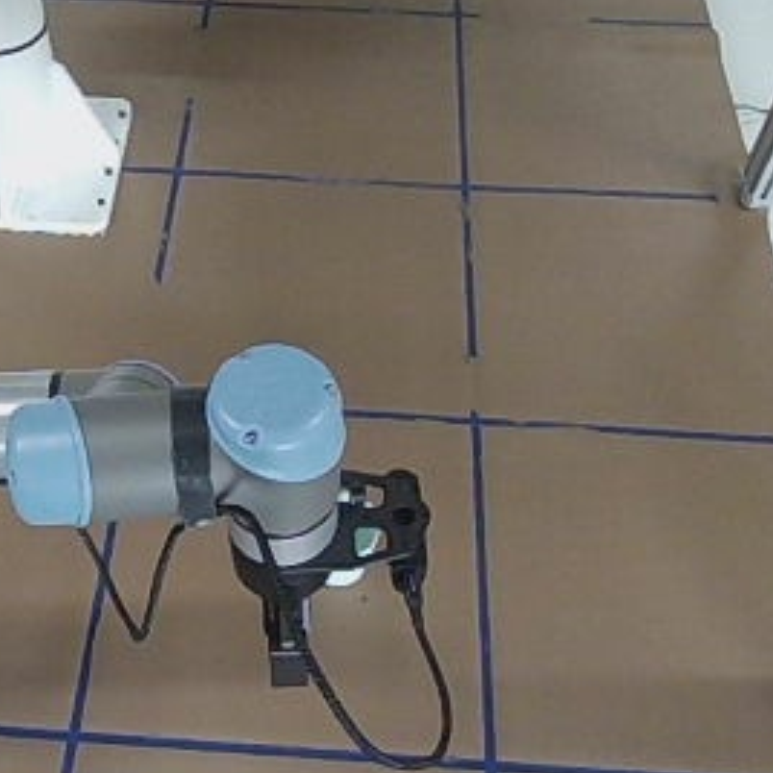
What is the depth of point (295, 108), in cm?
156.4
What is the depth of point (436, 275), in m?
1.372
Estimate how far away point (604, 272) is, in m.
1.379
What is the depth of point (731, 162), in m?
1.483
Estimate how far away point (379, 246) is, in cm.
139.9
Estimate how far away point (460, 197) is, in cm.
145.3
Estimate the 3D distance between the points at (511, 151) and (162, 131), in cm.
49.9
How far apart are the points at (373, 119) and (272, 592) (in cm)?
101.3
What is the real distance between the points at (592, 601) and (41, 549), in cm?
58.3
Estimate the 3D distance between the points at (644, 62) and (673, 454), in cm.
73.6
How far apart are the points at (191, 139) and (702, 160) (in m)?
0.722
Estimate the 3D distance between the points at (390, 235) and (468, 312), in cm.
16.1
